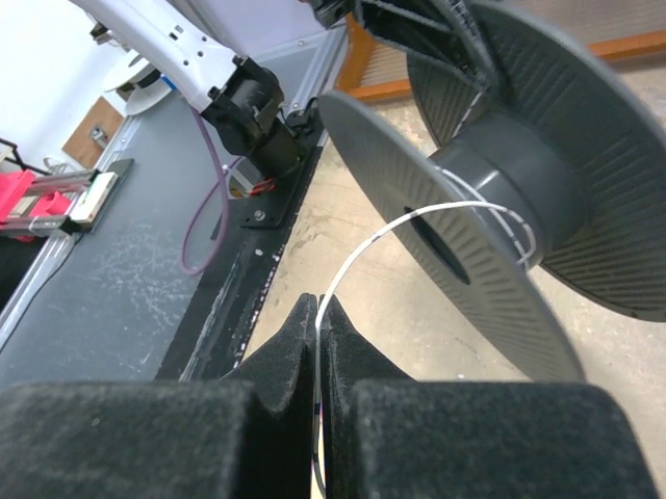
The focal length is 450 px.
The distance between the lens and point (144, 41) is 44.6 cm.
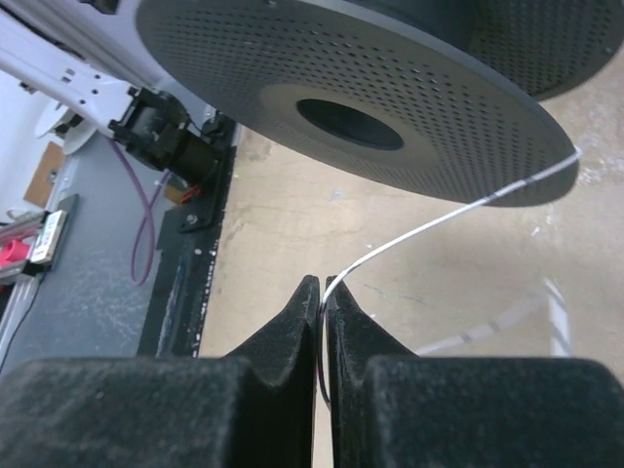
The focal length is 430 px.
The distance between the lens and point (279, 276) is 47.9 cm.
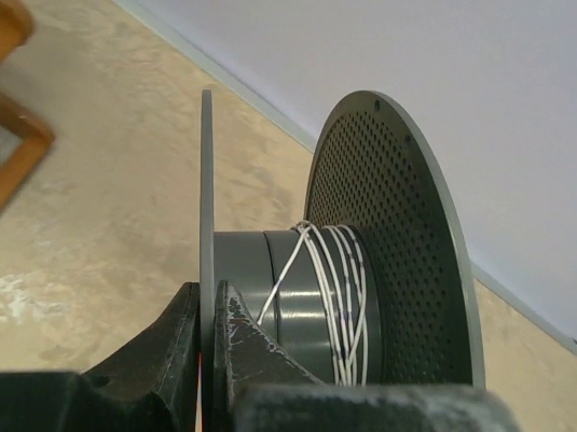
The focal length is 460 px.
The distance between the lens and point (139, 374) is 7.3 cm.
